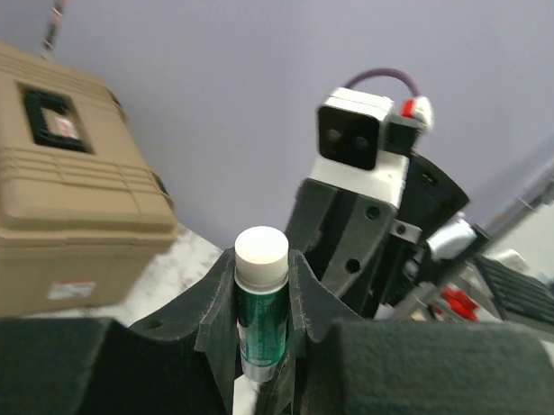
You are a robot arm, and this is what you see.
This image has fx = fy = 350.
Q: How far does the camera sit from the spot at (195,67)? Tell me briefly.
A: Looks like 75.5 centimeters.
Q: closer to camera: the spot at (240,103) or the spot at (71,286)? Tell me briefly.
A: The spot at (71,286).
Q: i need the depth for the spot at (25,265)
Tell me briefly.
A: I'd estimate 42.2 centimeters.
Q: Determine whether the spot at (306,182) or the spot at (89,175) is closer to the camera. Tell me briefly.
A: It's the spot at (306,182).
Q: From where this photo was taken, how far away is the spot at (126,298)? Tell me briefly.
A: Around 62.5 centimeters.
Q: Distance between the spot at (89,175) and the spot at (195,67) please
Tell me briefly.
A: Approximately 38.6 centimeters.
